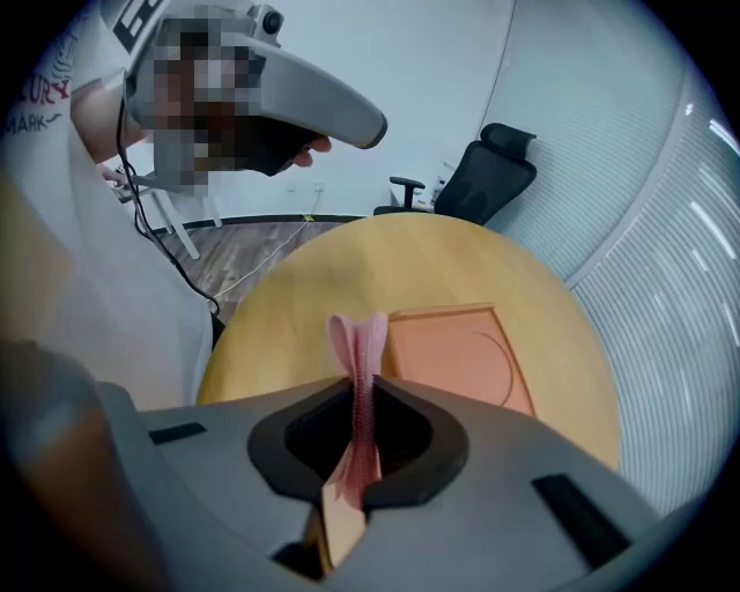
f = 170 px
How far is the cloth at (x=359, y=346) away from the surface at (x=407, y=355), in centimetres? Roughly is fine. 7
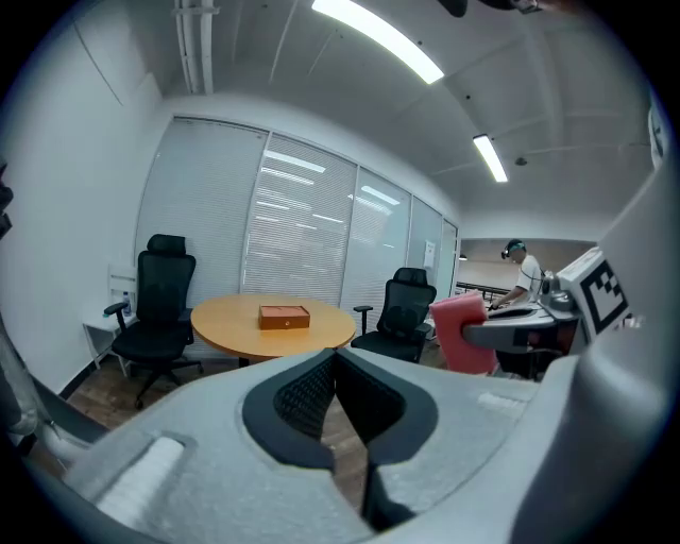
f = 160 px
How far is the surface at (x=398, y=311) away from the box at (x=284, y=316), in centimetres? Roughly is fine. 123
